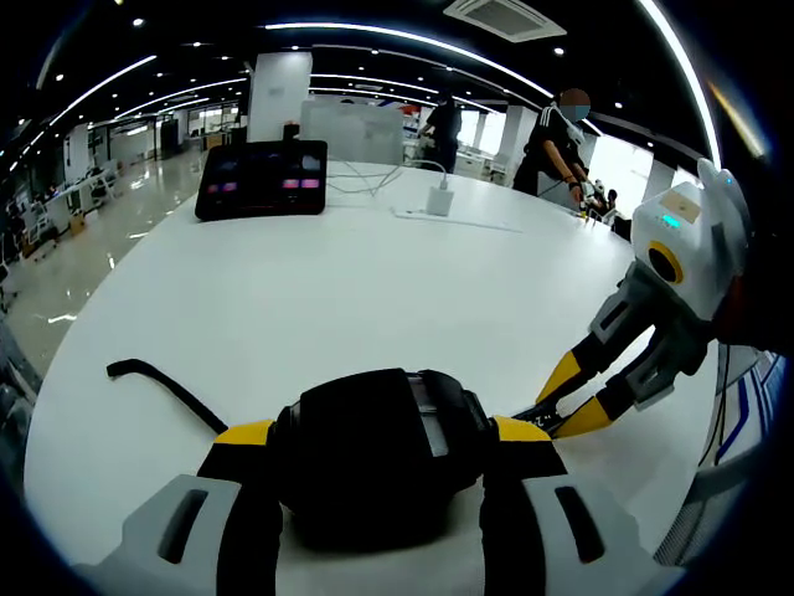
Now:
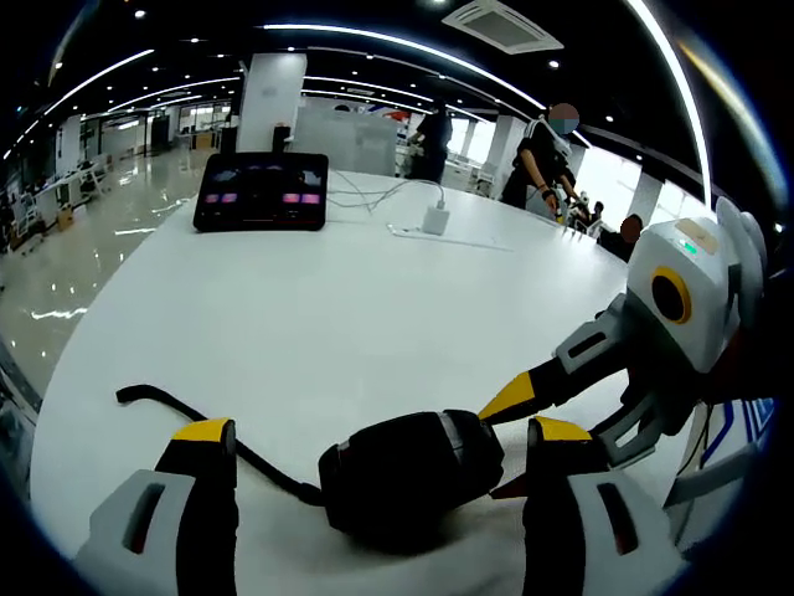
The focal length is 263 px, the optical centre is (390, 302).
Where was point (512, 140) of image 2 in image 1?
[523, 130]
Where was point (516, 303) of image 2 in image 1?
[526, 282]
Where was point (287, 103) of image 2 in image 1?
[294, 101]
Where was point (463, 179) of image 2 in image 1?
[476, 170]
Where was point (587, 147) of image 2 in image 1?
[598, 135]
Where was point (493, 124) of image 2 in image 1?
[503, 115]
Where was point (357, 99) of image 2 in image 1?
[366, 95]
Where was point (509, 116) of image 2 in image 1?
[518, 106]
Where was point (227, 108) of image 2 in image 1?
[236, 109]
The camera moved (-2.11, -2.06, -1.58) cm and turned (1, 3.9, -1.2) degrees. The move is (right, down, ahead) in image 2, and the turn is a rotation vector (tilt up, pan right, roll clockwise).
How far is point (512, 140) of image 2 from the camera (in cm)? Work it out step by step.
Match in image 1: (523, 130)
Lens distortion: too large to triangulate
Depth ~ 469.1 cm
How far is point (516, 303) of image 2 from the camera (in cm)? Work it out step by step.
Match in image 1: (526, 282)
Lens distortion: too large to triangulate
Depth ~ 36.9 cm
